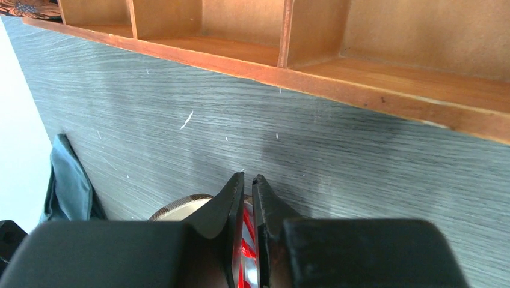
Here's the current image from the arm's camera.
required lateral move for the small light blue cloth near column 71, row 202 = left
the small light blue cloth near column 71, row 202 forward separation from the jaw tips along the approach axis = 112 mm
